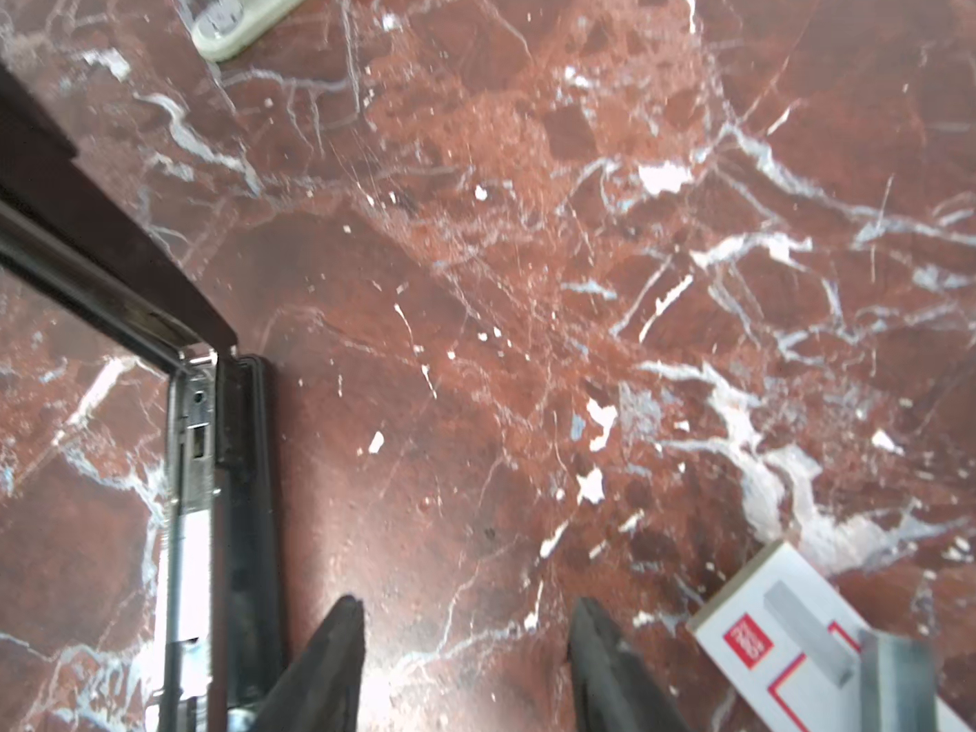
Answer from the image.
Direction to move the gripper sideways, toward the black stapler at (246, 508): left.
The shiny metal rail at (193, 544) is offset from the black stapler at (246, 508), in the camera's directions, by 9mm to the left, 5mm down and 18mm back.
